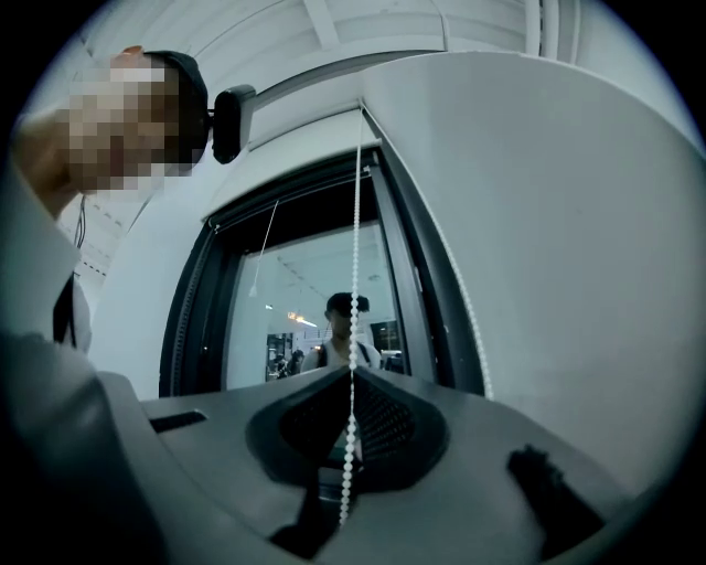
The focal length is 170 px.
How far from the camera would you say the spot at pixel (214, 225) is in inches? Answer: 20.6 inches
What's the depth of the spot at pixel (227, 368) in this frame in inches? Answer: 18.8 inches
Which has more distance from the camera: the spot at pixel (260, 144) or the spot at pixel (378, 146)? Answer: the spot at pixel (260, 144)
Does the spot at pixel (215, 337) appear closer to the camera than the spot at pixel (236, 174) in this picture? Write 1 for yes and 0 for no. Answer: 1
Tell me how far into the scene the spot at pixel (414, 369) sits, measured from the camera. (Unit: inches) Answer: 8.3 inches
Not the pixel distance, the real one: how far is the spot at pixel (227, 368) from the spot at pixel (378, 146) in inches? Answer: 34.8 inches
